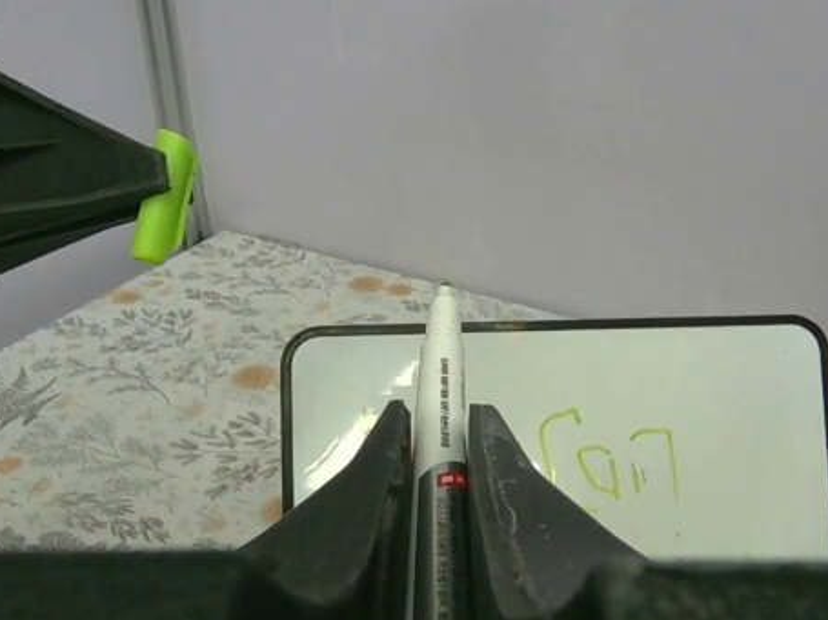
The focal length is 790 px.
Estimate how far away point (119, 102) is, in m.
0.865
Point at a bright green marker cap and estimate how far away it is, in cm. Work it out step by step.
Location: (164, 210)
Edges: (153, 264), (179, 136)
Size in the image = sqrt((179 - 153)^2 + (264 - 136)^2) = 131 px
Real size ≈ 4.1 cm
Distance = focal length * real size / size in the image = 790 * 4.1 / 131 = 24.7 cm
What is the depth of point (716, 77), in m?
0.650
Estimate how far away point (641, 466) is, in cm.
41.9
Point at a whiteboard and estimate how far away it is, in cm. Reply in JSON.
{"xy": [668, 413], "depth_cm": 42.3}
